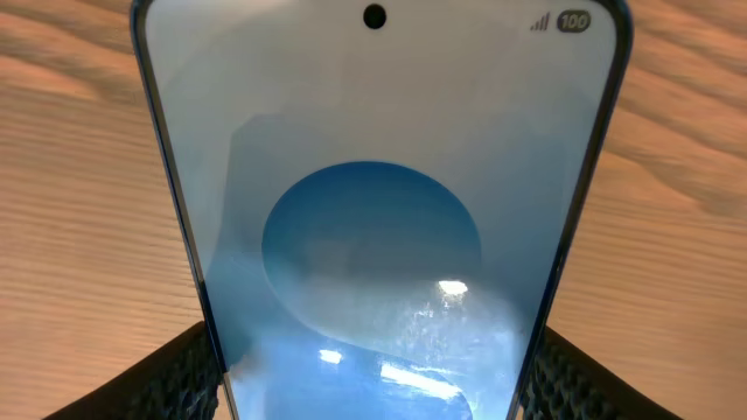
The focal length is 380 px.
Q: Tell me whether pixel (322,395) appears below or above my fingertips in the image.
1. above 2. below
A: 2. below
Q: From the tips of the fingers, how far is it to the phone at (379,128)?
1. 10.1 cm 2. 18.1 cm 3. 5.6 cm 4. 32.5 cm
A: 3. 5.6 cm
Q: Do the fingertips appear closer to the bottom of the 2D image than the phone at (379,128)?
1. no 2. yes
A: 2. yes
